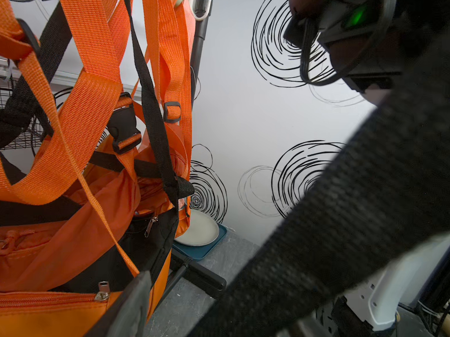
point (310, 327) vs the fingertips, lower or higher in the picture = lower
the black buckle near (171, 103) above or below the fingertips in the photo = above
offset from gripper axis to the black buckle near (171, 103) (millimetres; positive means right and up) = [-56, +36]
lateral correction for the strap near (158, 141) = left
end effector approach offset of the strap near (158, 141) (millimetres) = 154
